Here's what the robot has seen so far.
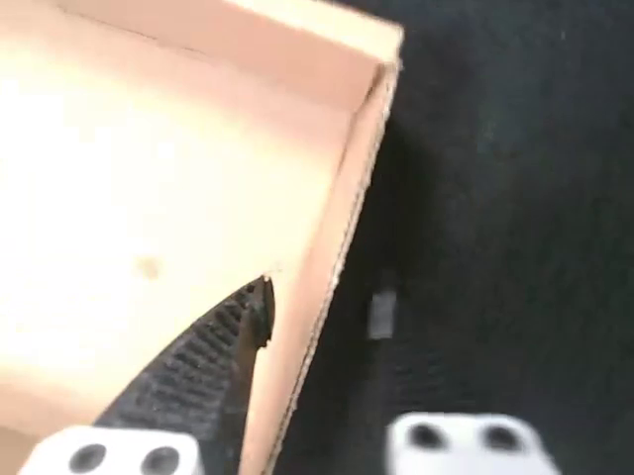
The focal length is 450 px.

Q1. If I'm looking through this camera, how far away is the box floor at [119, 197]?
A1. The depth is 0.157 meters.

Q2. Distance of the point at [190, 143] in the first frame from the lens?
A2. Roughly 0.157 meters from the viewpoint.

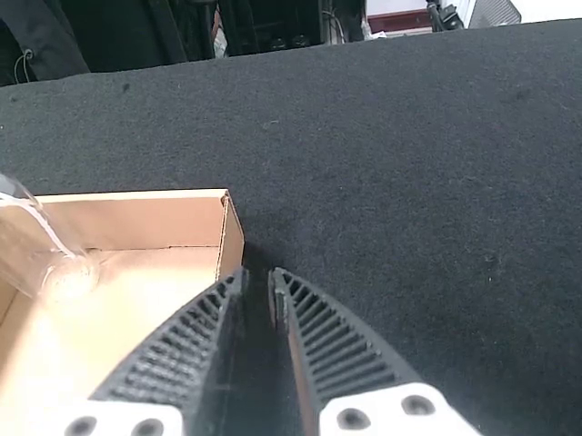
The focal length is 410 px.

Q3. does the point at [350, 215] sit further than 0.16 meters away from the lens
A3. yes

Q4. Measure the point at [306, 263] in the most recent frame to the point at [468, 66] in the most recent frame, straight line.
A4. About 0.237 meters apart.

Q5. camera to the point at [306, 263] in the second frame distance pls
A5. The depth is 0.264 meters.

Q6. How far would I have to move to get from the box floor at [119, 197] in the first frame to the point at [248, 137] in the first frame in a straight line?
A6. Just about 0.050 meters.

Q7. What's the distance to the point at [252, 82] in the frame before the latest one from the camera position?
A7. 0.156 meters.

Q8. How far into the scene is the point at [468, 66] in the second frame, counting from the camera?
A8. Roughly 0.360 meters.

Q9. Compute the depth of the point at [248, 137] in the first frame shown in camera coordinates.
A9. Close to 0.157 meters.

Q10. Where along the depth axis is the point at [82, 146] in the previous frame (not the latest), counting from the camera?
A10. 0.156 meters, roughly.

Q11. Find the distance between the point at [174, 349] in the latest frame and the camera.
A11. Its depth is about 0.098 meters.

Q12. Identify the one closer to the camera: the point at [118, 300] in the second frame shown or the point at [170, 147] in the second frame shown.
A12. The point at [118, 300] in the second frame shown sits closer.

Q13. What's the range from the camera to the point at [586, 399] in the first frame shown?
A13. Looks like 0.167 meters.

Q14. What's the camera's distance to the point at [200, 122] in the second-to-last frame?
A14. About 0.157 meters from the camera.

